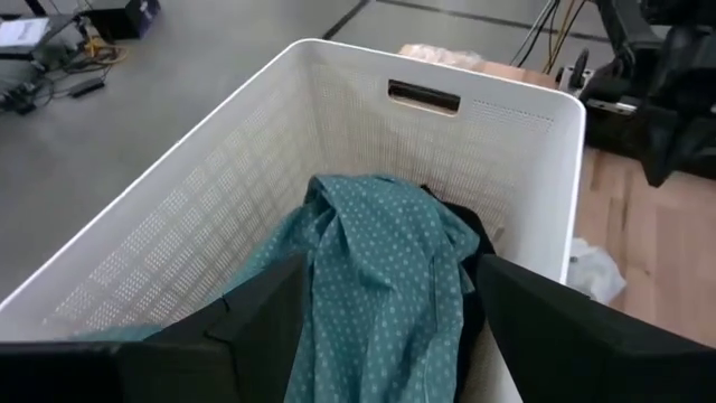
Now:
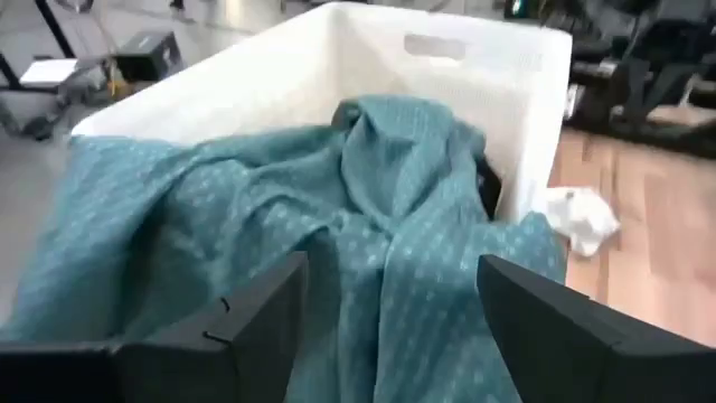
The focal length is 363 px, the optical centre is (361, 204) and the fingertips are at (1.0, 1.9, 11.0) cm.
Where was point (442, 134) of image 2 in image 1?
[427, 251]
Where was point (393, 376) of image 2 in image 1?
out of view
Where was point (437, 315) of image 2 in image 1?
out of view
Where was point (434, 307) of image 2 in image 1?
out of view
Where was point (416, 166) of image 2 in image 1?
[398, 314]
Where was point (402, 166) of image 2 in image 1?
[378, 310]
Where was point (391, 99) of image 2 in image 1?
[367, 195]
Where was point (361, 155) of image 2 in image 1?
[336, 271]
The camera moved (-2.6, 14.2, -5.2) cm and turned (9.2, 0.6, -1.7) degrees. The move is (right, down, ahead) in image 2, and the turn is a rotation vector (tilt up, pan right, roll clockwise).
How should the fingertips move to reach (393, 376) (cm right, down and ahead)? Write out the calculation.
Same point in image 1: out of view, so can't triangulate
Depth by eye ≈ 16.4 cm
Right of the camera = (x - centre x) * depth / focal length = (393 - 361) * 16.4 / 363 = 1.4 cm
Down from the camera = (y - centre y) * depth / focal length = (376 - 204) * 16.4 / 363 = 7.8 cm
Offset = (right, down, depth) - fingertips = (1.4, 7.8, 16.4) - (1.0, 1.9, 11.0) = (0.4, 5.9, 5.4) cm
If I closed now, would that point be between the fingertips? no
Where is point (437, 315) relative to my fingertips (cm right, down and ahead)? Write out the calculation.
Same point in image 1: out of view, so can't triangulate
Depth by eye ≈ 16.1 cm
Right of the camera = (x - centre x) * depth / focal length = (437 - 361) * 16.1 / 363 = 3.4 cm
Down from the camera = (y - centre y) * depth / focal length = (315 - 204) * 16.1 / 363 = 4.9 cm
Offset = (right, down, depth) - fingertips = (3.4, 4.9, 16.1) - (1.0, 1.9, 11.0) = (2.4, 3.0, 5.1) cm
If I closed now, would that point be between the fingertips? no
